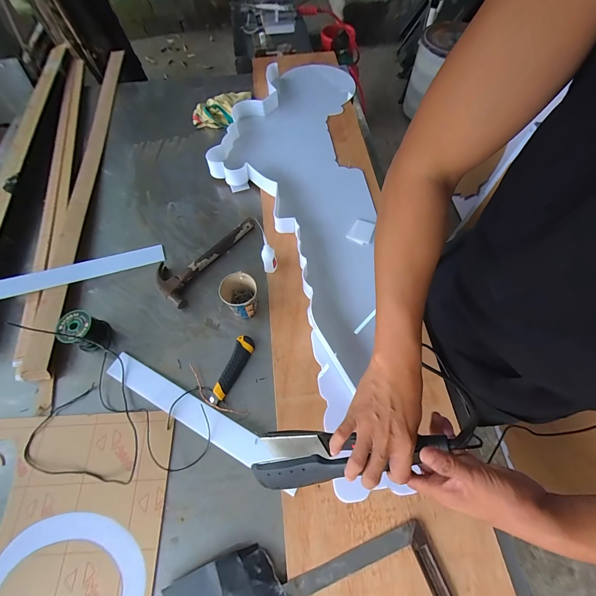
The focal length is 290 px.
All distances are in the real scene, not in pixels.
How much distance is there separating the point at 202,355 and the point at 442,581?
0.557m

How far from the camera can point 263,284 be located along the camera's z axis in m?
0.708

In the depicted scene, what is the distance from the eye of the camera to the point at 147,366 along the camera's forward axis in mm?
631

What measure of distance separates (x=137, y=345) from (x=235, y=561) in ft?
1.459

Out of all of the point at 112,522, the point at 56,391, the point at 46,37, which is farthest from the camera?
the point at 46,37

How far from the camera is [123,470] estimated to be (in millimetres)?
539

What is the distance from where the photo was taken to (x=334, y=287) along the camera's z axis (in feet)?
2.539

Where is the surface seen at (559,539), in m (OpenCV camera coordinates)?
(0.244, 0.225, 0.274)

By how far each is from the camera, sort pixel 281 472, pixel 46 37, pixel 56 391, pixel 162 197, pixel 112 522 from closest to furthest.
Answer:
1. pixel 281 472
2. pixel 112 522
3. pixel 56 391
4. pixel 162 197
5. pixel 46 37

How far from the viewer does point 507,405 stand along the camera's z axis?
0.486m

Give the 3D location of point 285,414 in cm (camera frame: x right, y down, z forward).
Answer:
(-2.3, 22.3, 55.9)

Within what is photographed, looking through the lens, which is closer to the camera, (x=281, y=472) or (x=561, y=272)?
(x=561, y=272)

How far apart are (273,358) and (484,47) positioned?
541 millimetres

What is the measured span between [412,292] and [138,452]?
1.867 ft

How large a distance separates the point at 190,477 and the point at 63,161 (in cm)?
101.0

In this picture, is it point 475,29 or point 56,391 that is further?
point 56,391

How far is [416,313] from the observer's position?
0.353 metres

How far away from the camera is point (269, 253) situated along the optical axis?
26.32 inches

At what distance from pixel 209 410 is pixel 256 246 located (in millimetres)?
426

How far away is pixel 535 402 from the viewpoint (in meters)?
0.438

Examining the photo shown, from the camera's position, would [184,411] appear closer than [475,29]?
No

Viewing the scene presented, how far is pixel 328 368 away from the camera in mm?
600

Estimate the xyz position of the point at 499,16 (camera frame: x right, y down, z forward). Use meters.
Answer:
(0.148, -0.206, 0.215)
